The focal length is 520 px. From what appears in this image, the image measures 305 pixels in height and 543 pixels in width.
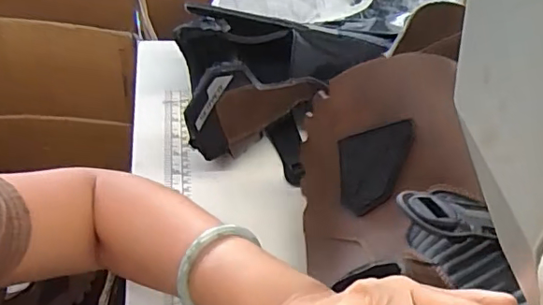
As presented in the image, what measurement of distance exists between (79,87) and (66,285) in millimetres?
459

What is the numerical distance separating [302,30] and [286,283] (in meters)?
0.338

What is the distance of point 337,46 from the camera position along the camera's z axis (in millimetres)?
546

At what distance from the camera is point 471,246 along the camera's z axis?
0.855 ft

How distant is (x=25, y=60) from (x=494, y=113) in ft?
3.515

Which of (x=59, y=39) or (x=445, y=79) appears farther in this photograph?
(x=59, y=39)

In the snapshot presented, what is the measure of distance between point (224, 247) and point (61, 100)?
2.891 ft

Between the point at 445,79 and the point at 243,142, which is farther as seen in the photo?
the point at 243,142

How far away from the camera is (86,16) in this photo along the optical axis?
109.5cm

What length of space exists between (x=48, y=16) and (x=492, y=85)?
3.630 ft

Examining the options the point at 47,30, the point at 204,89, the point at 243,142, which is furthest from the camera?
the point at 47,30

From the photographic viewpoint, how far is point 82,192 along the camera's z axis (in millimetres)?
381

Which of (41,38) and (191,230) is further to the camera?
(41,38)

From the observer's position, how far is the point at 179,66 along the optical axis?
66.1 centimetres

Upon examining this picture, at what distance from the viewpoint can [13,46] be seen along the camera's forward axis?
3.350 ft

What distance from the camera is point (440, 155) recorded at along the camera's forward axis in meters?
0.378

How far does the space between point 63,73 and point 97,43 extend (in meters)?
0.104

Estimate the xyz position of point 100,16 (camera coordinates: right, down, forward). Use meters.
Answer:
(-0.358, -0.284, 1.097)

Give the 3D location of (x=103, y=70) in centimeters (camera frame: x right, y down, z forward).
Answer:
(-33.6, -16.3, 104.9)

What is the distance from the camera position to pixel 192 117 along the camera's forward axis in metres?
0.457

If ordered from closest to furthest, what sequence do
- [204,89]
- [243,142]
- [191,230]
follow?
[191,230]
[204,89]
[243,142]

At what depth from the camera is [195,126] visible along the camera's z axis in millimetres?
458

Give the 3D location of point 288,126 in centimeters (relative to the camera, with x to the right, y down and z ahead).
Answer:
(1.9, -2.8, 57.8)
